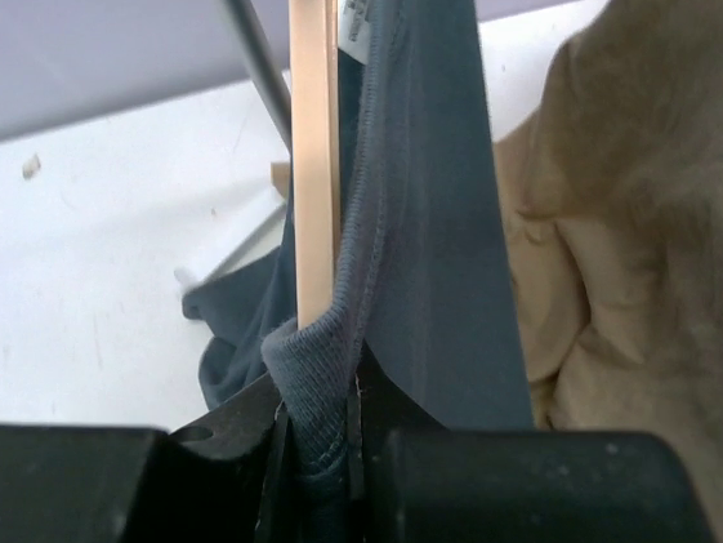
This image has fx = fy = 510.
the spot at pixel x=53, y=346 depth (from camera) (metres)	0.535
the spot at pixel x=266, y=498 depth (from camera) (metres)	0.065
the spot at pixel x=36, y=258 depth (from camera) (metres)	0.579
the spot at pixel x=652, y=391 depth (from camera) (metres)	0.287
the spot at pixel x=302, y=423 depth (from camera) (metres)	0.087
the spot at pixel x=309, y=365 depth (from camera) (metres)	0.086
